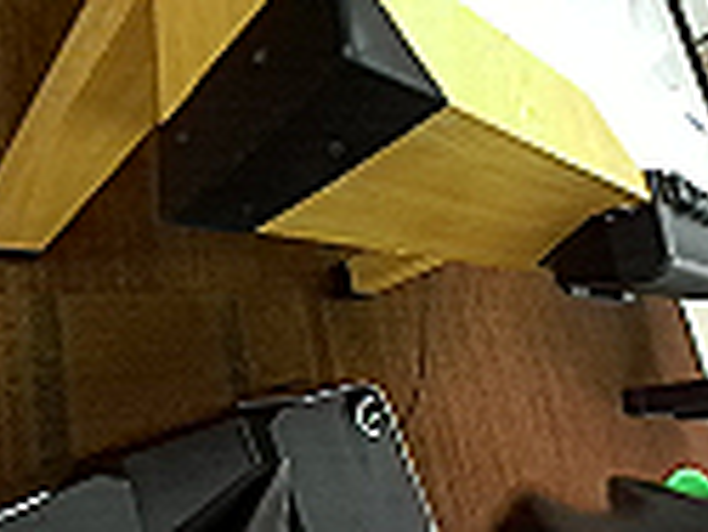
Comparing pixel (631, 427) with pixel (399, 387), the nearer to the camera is pixel (399, 387).
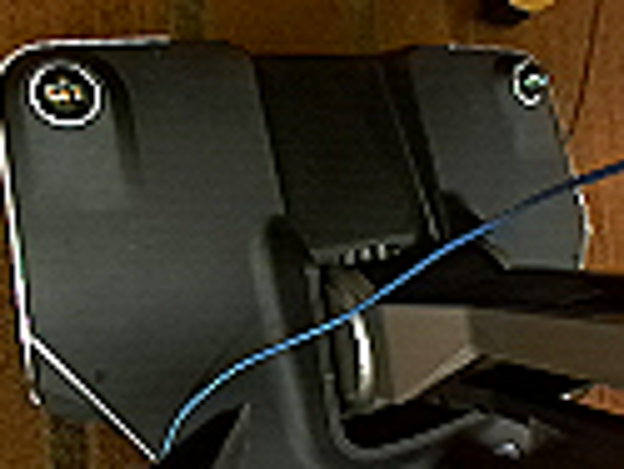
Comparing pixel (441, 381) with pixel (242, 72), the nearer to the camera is pixel (441, 381).
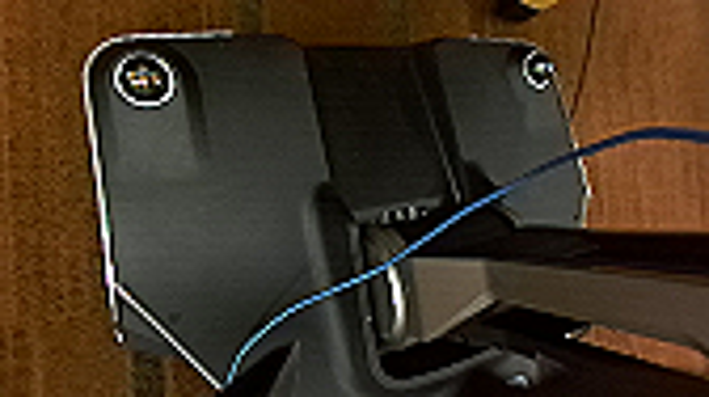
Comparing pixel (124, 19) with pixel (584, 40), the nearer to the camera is pixel (124, 19).
